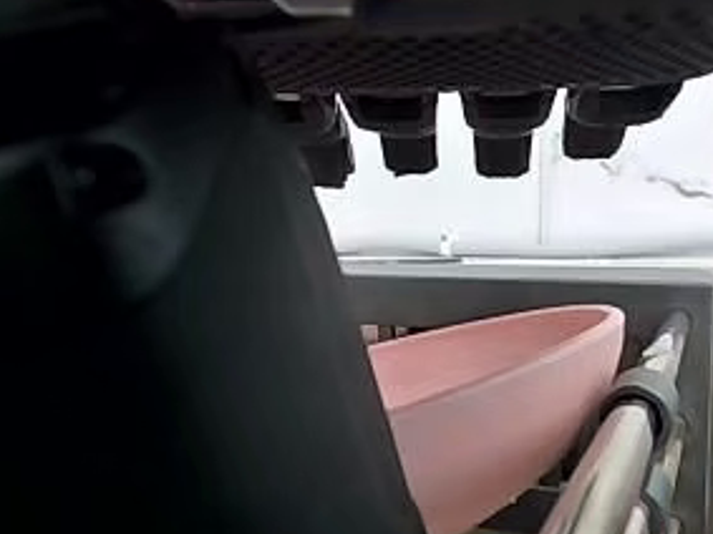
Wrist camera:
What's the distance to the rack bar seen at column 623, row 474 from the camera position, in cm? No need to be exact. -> Roughly 9 cm.
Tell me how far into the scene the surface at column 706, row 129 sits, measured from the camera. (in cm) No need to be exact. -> It's about 33 cm away.
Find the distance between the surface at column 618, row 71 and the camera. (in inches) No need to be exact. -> I'd estimate 3 in.
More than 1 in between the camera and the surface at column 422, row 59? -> yes
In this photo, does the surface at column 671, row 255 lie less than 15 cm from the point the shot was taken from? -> no
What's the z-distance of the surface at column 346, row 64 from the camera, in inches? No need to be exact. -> Somewhere near 3 in.
